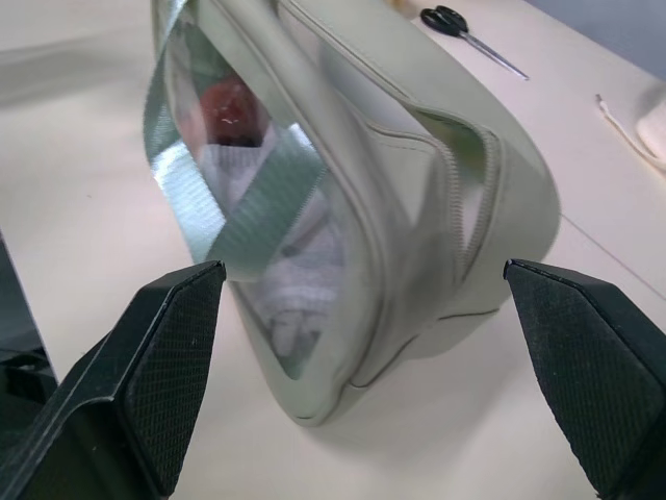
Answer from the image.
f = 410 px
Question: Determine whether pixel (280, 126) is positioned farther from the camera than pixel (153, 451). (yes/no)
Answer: Yes.

